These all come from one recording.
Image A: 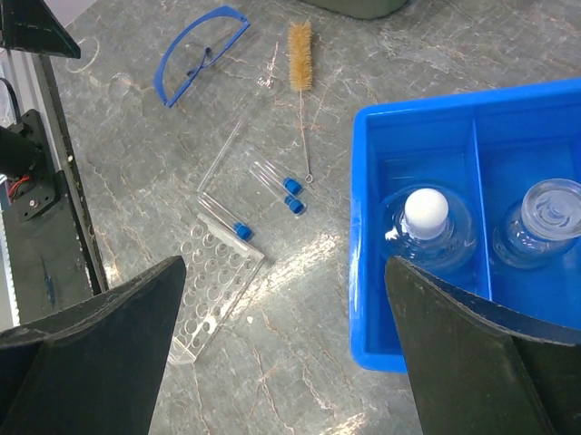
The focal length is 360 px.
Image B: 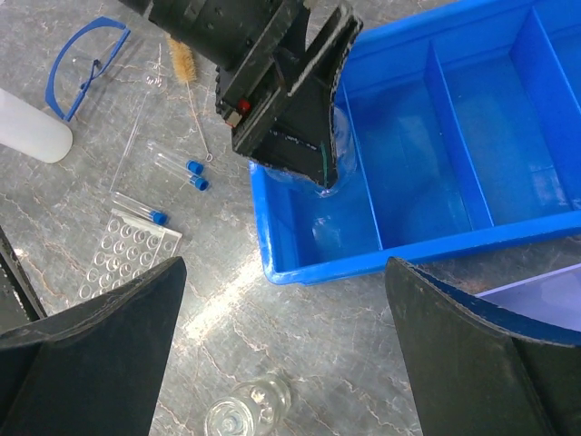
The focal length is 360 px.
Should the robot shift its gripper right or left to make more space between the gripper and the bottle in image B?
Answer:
right
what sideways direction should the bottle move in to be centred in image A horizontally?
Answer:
left
